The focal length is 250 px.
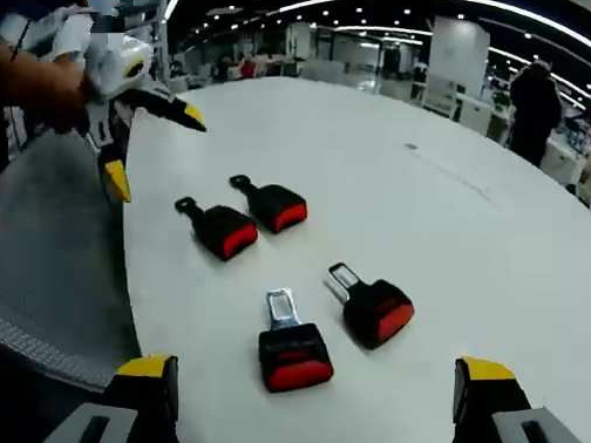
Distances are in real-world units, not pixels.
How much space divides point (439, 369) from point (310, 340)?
13.0 cm

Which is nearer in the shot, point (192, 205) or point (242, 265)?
point (242, 265)

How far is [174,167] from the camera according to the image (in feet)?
1.601

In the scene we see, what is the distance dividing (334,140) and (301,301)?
481 millimetres

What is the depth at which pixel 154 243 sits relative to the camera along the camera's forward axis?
0.985ft

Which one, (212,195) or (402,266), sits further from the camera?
(212,195)

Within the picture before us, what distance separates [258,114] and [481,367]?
0.898m

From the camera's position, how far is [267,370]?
16.2 centimetres

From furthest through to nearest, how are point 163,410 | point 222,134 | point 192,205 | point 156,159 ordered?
point 222,134 > point 156,159 > point 192,205 > point 163,410

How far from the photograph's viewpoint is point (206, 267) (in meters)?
0.271

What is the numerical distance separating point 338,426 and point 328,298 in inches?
5.04

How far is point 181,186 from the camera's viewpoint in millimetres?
418

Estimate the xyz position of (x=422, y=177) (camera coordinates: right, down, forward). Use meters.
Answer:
(0.268, -0.098, 0.475)

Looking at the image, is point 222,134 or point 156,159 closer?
point 156,159

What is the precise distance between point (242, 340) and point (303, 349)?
0.064 metres

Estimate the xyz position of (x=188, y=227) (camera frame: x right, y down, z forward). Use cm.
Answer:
(-15.0, 0.7, 32.7)

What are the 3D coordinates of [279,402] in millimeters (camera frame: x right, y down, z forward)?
(-14, 143, 159)

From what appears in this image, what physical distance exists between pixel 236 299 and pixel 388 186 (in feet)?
1.082

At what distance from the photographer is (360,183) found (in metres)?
0.434

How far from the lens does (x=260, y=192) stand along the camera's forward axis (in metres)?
0.340

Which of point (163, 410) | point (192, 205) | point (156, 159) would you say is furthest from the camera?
point (156, 159)

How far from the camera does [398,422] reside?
139 mm

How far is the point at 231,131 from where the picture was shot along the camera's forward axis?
663 millimetres
